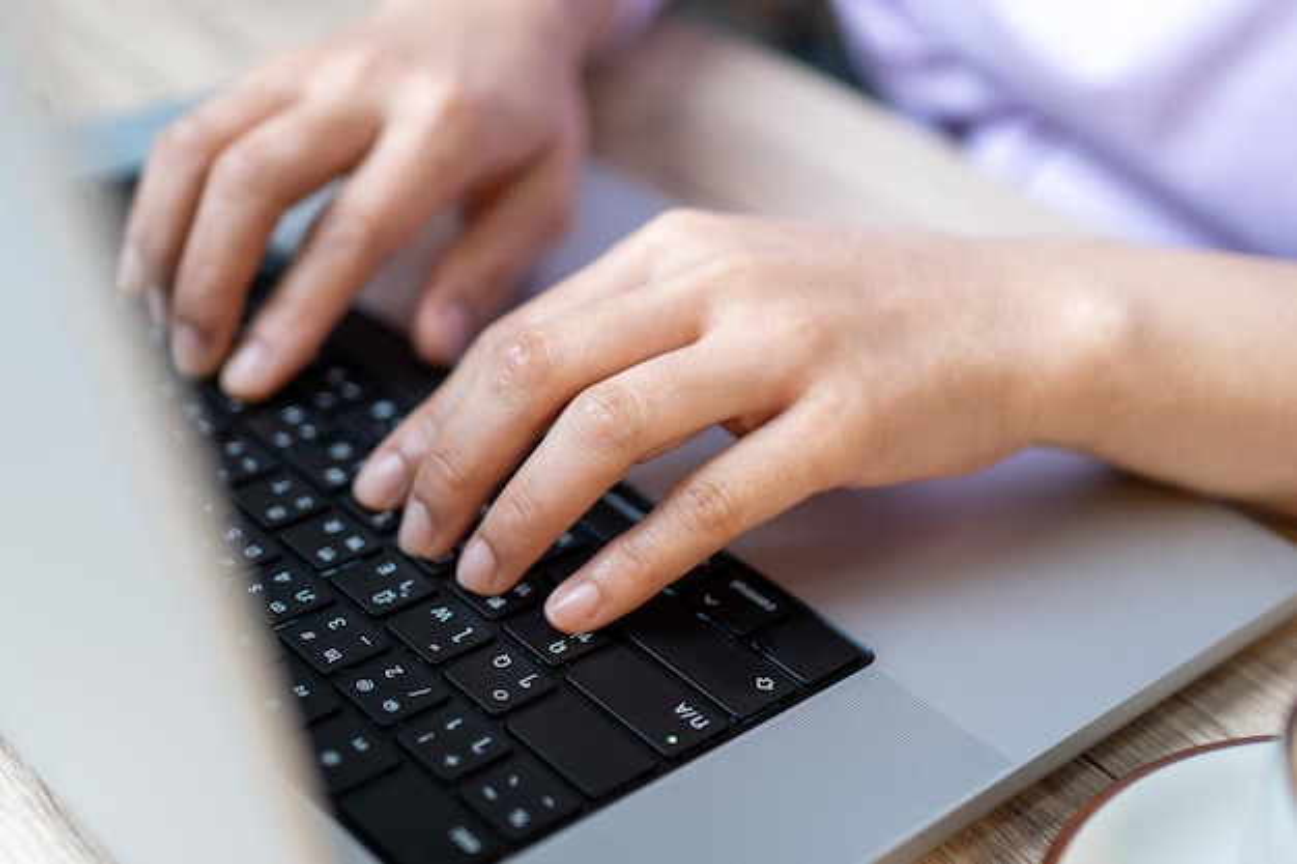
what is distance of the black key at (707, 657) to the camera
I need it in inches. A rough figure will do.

17

